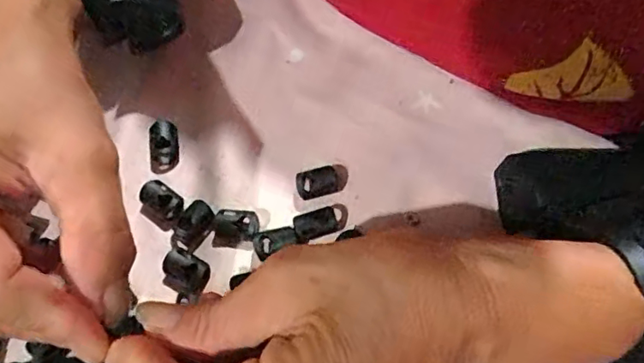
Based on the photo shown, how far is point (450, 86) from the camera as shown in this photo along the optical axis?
0.29 metres

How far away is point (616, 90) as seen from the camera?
237mm

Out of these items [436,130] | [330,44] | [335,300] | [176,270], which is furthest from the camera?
[330,44]

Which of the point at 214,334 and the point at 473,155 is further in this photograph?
the point at 473,155

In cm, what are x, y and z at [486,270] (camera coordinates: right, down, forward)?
(5.3, 2.9, 18.0)

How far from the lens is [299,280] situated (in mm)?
177

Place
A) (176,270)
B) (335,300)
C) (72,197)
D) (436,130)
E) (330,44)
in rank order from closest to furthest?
1. (335,300)
2. (72,197)
3. (176,270)
4. (436,130)
5. (330,44)

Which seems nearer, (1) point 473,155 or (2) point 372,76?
(1) point 473,155

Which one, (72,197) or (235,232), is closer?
(72,197)

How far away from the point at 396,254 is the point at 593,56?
12.4 centimetres

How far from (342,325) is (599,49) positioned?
0.15 metres

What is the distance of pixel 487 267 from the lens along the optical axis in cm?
18.0

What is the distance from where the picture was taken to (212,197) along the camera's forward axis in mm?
272

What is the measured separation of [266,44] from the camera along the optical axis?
1.001 feet

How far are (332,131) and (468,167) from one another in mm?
70

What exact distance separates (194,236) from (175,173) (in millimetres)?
38

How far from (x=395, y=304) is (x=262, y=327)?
45 millimetres

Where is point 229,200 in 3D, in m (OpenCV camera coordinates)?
(-0.045, 0.009, 0.270)

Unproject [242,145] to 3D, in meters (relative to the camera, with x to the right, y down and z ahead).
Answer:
(-0.040, -0.019, 0.282)

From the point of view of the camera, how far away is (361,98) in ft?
0.97

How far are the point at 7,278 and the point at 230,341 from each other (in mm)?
73

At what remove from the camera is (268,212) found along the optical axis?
0.877 feet

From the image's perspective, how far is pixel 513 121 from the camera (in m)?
0.28
